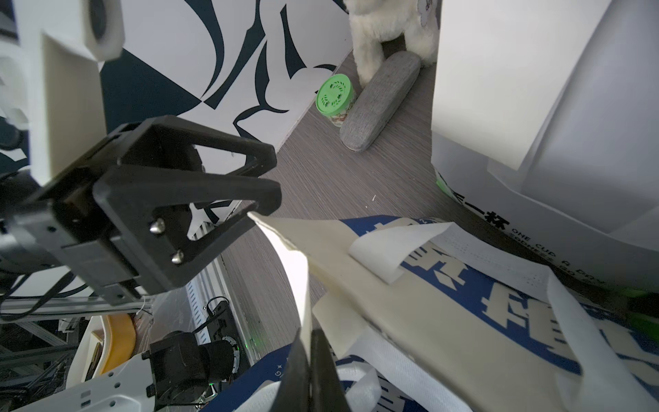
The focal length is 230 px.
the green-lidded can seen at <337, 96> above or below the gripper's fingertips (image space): above
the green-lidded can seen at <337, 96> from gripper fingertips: 364 mm
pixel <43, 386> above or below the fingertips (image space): below
